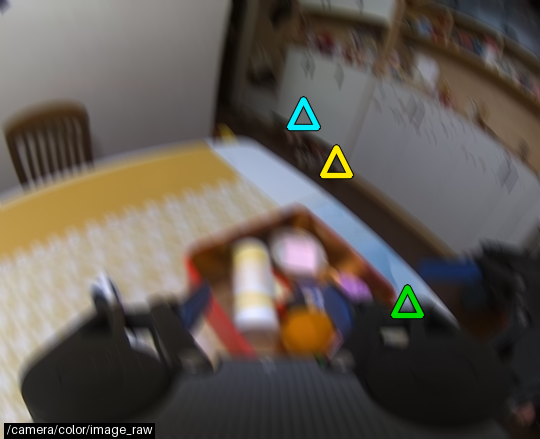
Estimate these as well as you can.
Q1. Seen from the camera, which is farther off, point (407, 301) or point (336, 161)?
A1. point (336, 161)

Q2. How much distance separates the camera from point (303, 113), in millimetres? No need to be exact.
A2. 2240

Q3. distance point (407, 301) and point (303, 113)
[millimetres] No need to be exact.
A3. 2245

